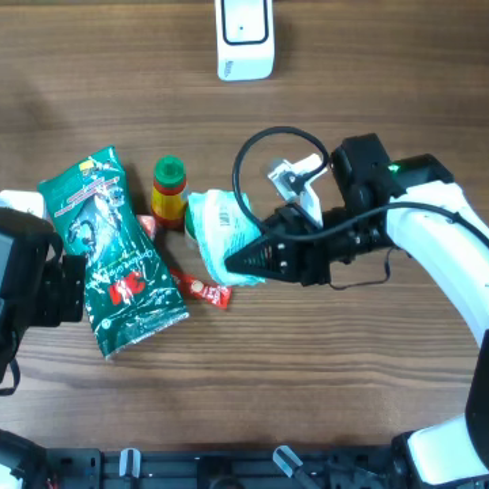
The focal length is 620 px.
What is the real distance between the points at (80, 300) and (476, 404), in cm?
36.6
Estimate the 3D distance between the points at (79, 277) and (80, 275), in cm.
0.3
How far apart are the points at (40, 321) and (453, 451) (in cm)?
41.3
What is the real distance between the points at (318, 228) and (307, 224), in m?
0.027
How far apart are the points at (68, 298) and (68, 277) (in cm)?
2.0
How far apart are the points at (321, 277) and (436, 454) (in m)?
0.211
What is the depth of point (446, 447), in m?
0.600
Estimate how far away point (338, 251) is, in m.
0.666
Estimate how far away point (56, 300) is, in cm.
60.0
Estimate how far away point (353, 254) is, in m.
0.675
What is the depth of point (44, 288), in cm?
59.6
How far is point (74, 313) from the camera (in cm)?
62.7
